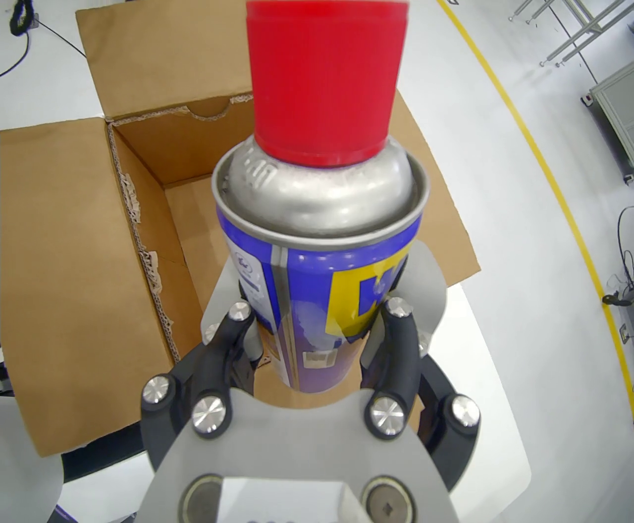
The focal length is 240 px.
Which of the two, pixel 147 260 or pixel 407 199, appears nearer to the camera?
pixel 407 199

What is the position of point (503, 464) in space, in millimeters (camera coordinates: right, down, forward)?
(402, 420, 416)

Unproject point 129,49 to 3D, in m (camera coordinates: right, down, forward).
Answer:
(-0.191, -0.225, 0.242)

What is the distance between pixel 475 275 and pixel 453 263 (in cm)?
117.9

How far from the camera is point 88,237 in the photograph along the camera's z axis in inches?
8.41

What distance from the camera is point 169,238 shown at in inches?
12.73

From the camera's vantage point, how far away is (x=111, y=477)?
0.305 m

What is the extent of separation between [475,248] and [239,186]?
1500 millimetres

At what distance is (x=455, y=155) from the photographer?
1.331 meters

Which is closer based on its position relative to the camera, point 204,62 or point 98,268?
point 98,268

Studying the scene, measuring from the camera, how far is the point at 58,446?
17.3 centimetres

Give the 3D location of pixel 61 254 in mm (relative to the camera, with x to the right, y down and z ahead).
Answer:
(-216, 0, 203)

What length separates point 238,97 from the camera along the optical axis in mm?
281

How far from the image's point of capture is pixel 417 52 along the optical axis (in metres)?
1.460

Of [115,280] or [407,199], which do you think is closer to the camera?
[407,199]

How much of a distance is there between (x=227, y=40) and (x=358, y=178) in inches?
12.70

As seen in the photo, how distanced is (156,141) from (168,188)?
10.8 centimetres

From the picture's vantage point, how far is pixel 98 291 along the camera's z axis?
208mm

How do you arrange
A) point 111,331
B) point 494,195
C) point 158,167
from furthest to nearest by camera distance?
point 494,195 → point 158,167 → point 111,331

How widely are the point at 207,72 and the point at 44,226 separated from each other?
0.757 ft

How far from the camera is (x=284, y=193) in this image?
6.6 cm

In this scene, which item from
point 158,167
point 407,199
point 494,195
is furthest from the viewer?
point 494,195

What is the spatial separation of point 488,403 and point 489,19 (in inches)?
115.42
